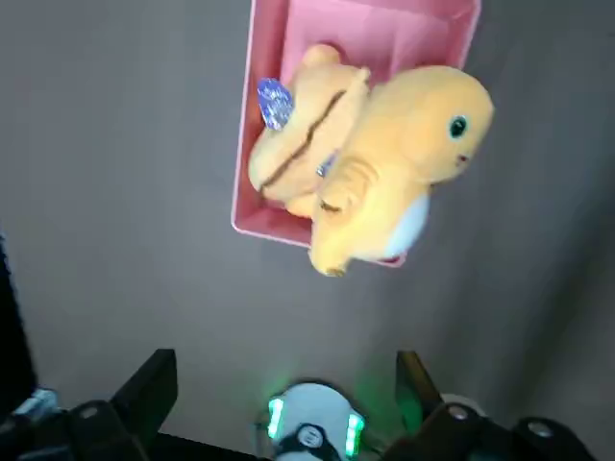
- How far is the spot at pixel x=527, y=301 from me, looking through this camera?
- roughly 59.1 cm
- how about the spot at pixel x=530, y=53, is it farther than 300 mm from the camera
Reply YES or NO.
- YES
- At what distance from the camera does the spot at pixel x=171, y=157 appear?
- roughly 60.2 cm
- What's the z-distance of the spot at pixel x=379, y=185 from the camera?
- roughly 37.6 cm
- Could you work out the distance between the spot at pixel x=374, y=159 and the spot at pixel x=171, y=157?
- roughly 37.1 cm
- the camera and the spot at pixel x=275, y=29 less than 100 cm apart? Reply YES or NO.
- YES
